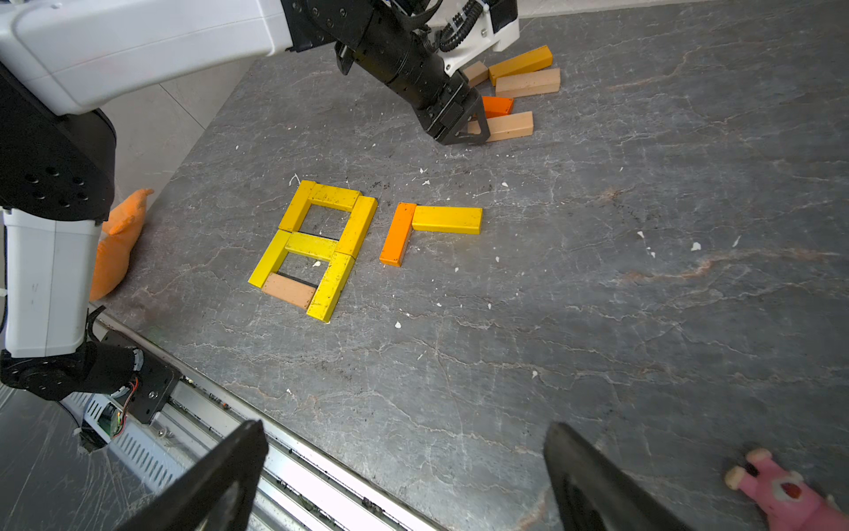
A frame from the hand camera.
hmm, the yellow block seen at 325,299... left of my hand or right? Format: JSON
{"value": "left"}
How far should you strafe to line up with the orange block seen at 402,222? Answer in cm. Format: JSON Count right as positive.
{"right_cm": -1.2}
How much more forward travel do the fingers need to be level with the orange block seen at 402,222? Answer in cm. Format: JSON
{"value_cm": 32.6}
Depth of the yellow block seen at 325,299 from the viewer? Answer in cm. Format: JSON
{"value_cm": 39.1}
